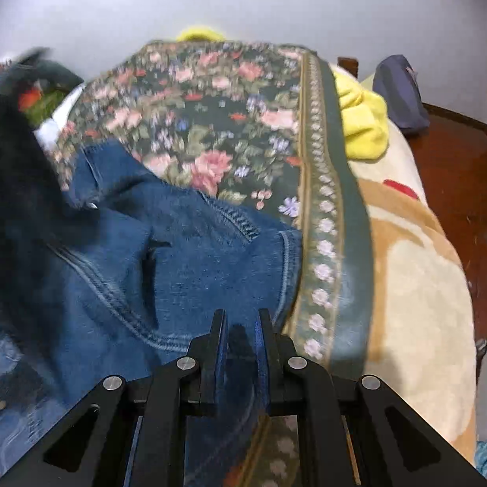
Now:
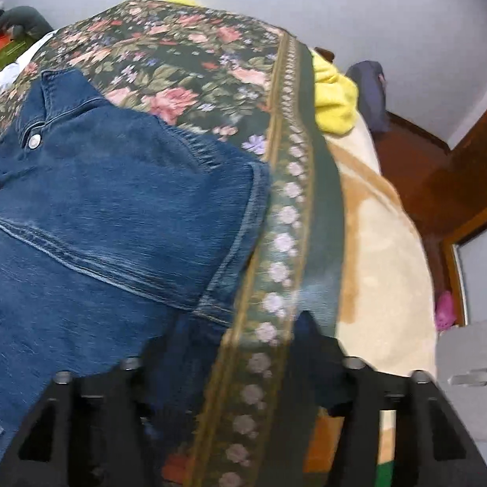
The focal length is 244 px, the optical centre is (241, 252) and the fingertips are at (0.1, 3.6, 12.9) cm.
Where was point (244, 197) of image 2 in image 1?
[279, 260]
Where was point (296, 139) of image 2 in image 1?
[326, 191]
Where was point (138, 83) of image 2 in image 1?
[176, 149]
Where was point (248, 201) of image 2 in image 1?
[283, 263]
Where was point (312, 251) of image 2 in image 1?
[344, 303]
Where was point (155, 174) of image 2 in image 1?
[205, 249]
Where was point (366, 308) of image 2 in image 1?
[394, 346]
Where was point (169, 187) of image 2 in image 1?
[218, 260]
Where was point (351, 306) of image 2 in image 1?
[380, 346]
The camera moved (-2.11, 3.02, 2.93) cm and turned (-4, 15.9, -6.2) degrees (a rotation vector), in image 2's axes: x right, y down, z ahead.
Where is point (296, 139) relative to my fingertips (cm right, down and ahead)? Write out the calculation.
Match in image 1: (326, 191)
Lens distortion: too large to triangulate
Depth ≈ 17.8 cm
Right of the camera ≈ 4.5 cm
Down from the camera ≈ -9.2 cm
Offset = (right, down, depth) - fingertips = (4.5, -9.2, 17.8) - (0.1, 3.6, 12.9) = (4.4, -12.8, 4.9) cm
Between the fingers? no
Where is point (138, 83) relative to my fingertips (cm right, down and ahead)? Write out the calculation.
Match in image 1: (176, 149)
Lens distortion: too large to triangulate
Depth ≈ 19.8 cm
Right of the camera ≈ -11.1 cm
Down from the camera ≈ -18.2 cm
Offset = (right, down, depth) - fingertips = (-11.1, -18.2, 19.8) - (0.1, 3.6, 12.9) = (-11.2, -21.8, 6.9) cm
Between the fingers? no
